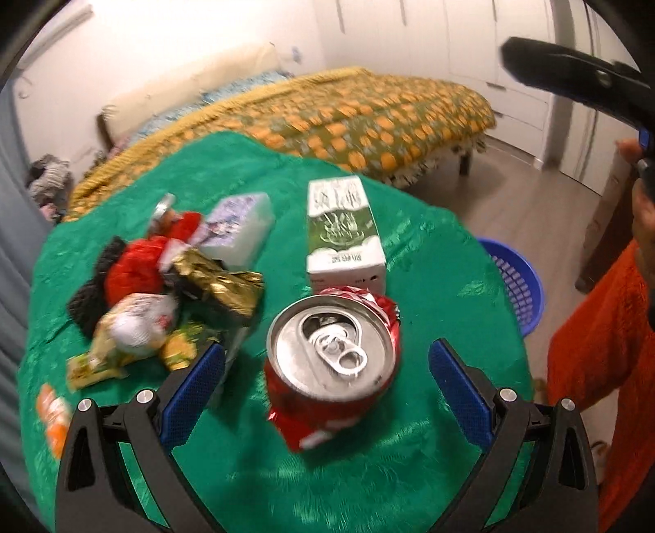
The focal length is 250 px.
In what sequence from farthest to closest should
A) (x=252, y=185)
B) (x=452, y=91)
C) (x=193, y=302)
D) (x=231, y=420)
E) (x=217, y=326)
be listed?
(x=452, y=91)
(x=252, y=185)
(x=193, y=302)
(x=217, y=326)
(x=231, y=420)

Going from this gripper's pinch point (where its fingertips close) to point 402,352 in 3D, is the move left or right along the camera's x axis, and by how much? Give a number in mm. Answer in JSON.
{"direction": "right", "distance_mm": 46}

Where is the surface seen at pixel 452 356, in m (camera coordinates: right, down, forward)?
(0.051, 0.033, 0.089)

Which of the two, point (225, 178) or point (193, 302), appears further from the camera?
point (225, 178)

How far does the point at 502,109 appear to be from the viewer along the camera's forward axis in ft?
3.683

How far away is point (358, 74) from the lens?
3.785 feet

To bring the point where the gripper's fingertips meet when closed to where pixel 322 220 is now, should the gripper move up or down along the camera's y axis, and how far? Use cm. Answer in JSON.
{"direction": "up", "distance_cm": 7.3}

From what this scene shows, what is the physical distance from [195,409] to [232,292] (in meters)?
0.100

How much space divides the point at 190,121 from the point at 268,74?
4.329 feet

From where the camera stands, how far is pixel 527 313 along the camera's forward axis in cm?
40.8

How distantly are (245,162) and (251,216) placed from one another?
0.251m

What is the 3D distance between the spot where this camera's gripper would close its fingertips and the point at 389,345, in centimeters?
3.7

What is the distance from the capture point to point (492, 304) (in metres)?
0.153

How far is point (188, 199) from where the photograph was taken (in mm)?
345

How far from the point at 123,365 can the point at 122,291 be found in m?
0.063

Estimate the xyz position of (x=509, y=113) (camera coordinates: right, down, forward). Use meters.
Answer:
(1.245, -1.099, 1.099)

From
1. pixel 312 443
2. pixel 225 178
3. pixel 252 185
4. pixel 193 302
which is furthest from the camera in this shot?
pixel 225 178

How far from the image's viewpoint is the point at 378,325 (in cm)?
11.2

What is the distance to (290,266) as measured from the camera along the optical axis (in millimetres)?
207

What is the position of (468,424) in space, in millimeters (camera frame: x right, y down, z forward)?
(50, 53, 66)

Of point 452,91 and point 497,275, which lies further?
point 452,91

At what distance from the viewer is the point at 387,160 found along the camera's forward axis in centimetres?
56.0

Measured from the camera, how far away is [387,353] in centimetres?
10.3

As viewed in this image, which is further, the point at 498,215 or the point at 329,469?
the point at 498,215

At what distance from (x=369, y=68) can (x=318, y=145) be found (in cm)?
211.1

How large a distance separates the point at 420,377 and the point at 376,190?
0.641 feet

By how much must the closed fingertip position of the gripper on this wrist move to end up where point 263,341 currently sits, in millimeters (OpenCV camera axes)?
(-43, 11, 32)
